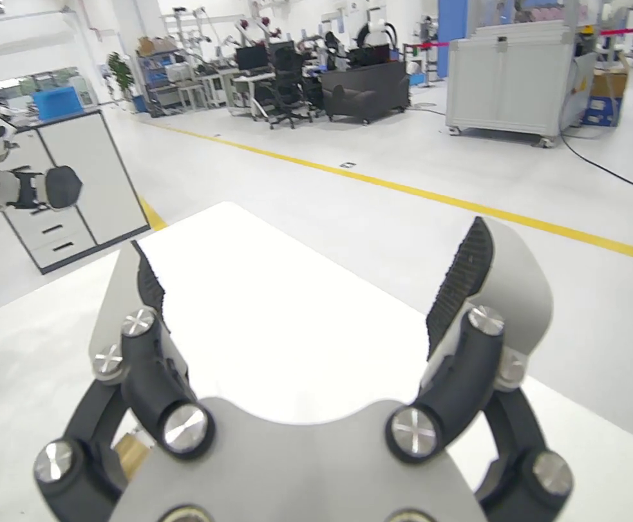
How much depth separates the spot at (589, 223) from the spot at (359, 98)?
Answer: 2.16 metres.
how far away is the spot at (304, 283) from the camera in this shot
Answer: 0.52 metres.
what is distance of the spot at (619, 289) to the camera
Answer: 1.31 metres.
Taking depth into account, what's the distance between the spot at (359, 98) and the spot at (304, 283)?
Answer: 4.01 metres.
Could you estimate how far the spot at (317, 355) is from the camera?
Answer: 0.41 metres.
